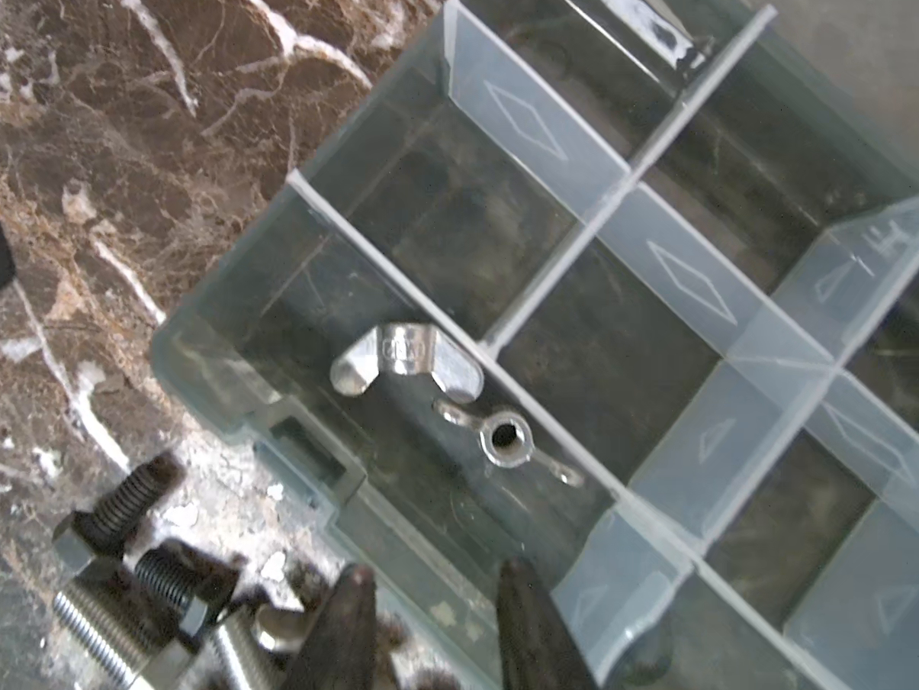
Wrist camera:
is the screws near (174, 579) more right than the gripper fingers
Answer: no
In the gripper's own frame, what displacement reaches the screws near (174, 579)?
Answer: 9.0 cm left / 7.6 cm down / 5.7 cm forward
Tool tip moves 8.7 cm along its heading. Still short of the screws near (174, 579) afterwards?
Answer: no
